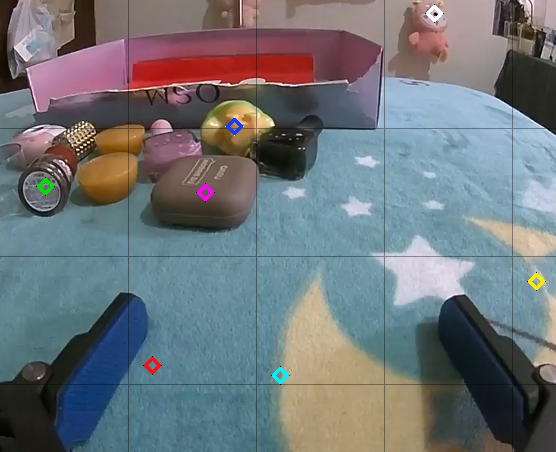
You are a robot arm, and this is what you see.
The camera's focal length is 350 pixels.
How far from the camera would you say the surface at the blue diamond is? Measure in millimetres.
It's 203 mm away.

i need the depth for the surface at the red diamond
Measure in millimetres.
Roughly 100 mm.

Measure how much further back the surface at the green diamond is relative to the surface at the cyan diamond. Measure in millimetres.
By about 62 mm.

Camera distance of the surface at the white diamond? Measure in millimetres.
Roughly 1066 mm from the viewpoint.

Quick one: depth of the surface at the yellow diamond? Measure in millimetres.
It's 121 mm away.

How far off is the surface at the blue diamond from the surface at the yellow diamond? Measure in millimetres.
Straight line: 181 mm.

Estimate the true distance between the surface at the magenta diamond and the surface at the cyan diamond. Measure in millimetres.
They're about 88 mm apart.

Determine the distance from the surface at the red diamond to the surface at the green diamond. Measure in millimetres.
About 124 mm, straight-line.

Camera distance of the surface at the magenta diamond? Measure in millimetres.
The surface at the magenta diamond sits about 154 mm away.

